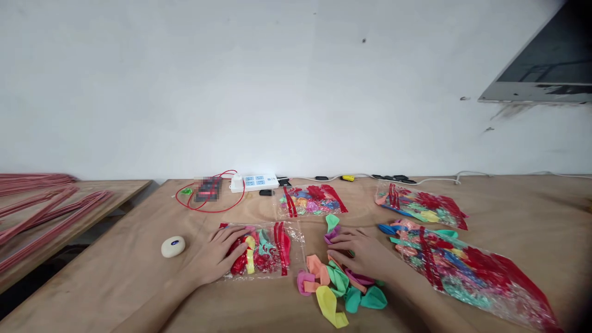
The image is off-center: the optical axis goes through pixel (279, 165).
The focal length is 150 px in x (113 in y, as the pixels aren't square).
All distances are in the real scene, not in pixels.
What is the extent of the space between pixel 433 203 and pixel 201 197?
0.82 metres

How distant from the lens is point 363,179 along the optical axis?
67.7 cm

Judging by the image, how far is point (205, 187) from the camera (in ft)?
1.98

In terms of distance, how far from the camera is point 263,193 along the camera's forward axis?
0.57 metres

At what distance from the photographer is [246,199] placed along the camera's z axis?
1.800 feet

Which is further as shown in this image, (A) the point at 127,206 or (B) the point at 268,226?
(A) the point at 127,206

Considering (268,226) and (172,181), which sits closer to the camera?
(268,226)

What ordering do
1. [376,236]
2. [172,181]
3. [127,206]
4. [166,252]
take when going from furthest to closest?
[127,206] → [172,181] → [376,236] → [166,252]

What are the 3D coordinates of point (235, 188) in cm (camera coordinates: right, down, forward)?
(-16.9, 11.6, 56.9)

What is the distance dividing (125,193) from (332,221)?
0.77 metres

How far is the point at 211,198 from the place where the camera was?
57.3 cm

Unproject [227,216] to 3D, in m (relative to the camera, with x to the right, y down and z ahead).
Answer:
(-0.168, 0.217, 0.476)

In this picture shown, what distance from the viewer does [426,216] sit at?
1.530 ft

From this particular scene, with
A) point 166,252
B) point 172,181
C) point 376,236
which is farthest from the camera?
point 172,181

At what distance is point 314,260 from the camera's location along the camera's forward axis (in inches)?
13.71

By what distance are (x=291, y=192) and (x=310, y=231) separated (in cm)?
17.1

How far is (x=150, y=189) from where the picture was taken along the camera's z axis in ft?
2.38

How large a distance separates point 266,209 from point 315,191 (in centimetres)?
19.2

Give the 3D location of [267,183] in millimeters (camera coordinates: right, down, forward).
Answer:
(-48, 94, 596)

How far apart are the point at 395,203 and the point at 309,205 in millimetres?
292

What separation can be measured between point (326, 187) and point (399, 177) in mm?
420

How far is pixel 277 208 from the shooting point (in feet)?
1.62
